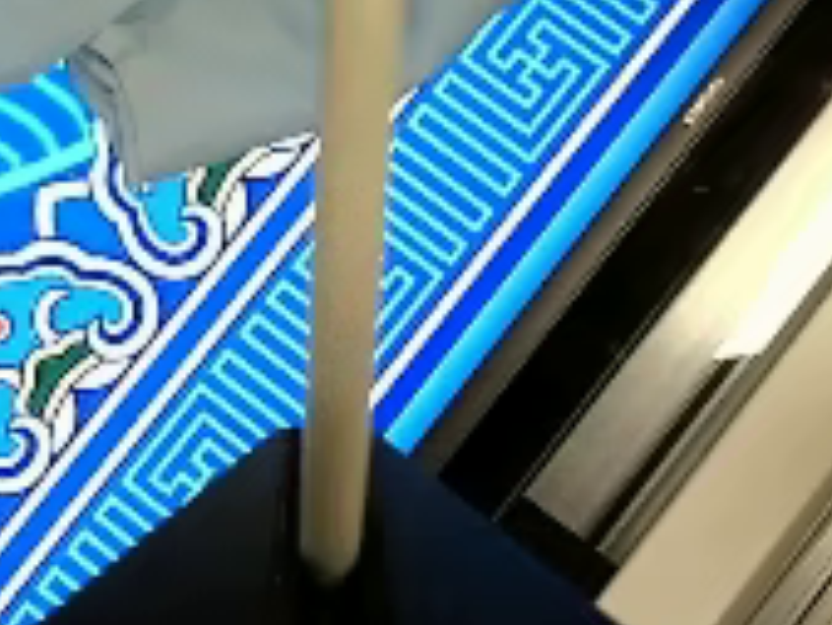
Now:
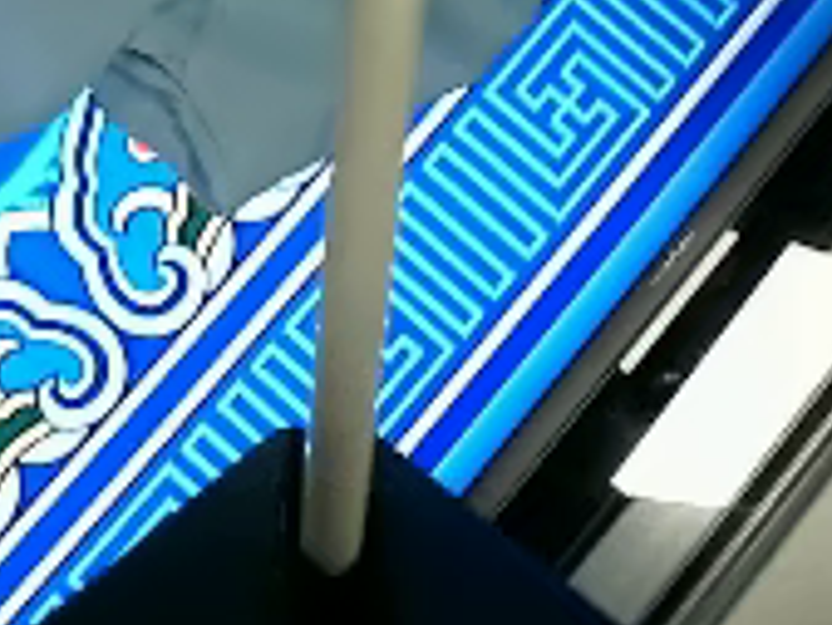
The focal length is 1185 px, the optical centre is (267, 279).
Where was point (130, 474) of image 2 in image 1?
[168, 394]
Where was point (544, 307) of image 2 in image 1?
[519, 236]
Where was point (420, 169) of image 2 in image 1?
[405, 127]
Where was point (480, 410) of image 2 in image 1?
[467, 329]
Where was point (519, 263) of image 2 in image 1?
[497, 200]
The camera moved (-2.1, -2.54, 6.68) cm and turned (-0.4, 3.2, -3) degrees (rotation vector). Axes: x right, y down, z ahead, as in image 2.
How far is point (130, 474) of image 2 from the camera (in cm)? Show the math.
Match in image 1: (168, 394)
Lens distortion: small
Corrected for the turn = (168, 394) rotated by (0.4, -3.2, 3) degrees = (95, 379)
Disparity in y = 379 - 474 = -95 px
Pixels from centre = 379 - 279 = 100 px
Depth = (focal length * move down - pixels from centre * move ahead) / disparity = (1185 * (-2.54) - 100 * 6.68) / (-95) = (-3009.9 - 668) / (-95) = -3677.9 / (-95) = 38.7 cm
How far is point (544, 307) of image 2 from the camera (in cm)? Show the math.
Match in image 1: (519, 236)
Lens distortion: small
Corrected for the turn = (519, 236) rotated by (0.4, -3.2, 3) degrees = (453, 240)
Disparity in x = 453 - 544 = -91 px
Pixels from centre = 453 - 267 = 186 px
Depth = (focal length * move right - pixels from centre * move ahead) / disparity = (1185 * (-2.1) - 186 * 6.68) / (-91) = (-2488.5 - 1242.48) / (-91) = -3730.98 / (-91) = 41.0 cm
